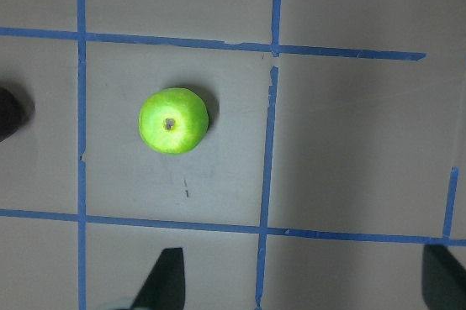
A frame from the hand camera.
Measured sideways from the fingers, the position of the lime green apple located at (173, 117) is 120 millimetres to the left.
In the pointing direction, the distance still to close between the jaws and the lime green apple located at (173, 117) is 267 millimetres.
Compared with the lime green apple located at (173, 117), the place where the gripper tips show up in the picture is lower.
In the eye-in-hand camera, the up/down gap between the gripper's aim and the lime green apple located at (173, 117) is 24 millimetres up.
